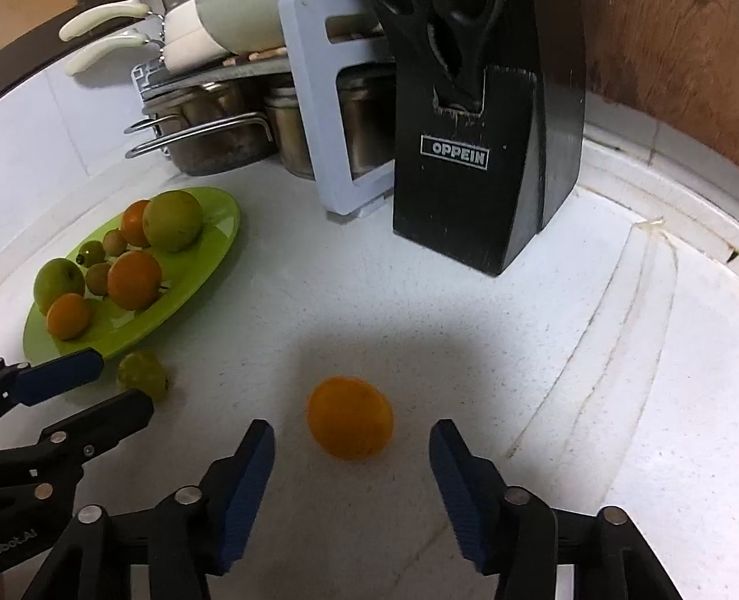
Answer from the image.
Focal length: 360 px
Prompt: Estimate the distance from the camera to point <237, 470>. Answer in a sentence.
Response: Looking through the camera, point <237, 470> is about 8.2 centimeters away.

Prompt: Estimate the distance from the camera to point <489, 83>. Answer in a sentence.
Response: Looking through the camera, point <489, 83> is about 14.1 centimeters away.

Prompt: Estimate the distance from the camera to point <242, 524>. Answer in a sentence.
Response: Looking through the camera, point <242, 524> is about 7.1 centimeters away.

Prompt: Estimate the distance from the camera to point <209, 409>. Answer in a sentence.
Response: Looking through the camera, point <209, 409> is about 15.9 centimeters away.

Prompt: Estimate the distance from the camera to point <138, 578>. Answer in a sentence.
Response: Looking through the camera, point <138, 578> is about 9.5 centimeters away.

Prompt: Estimate the distance from the camera to point <601, 105>. Answer in a sentence.
Response: Looking through the camera, point <601, 105> is about 22.5 centimeters away.

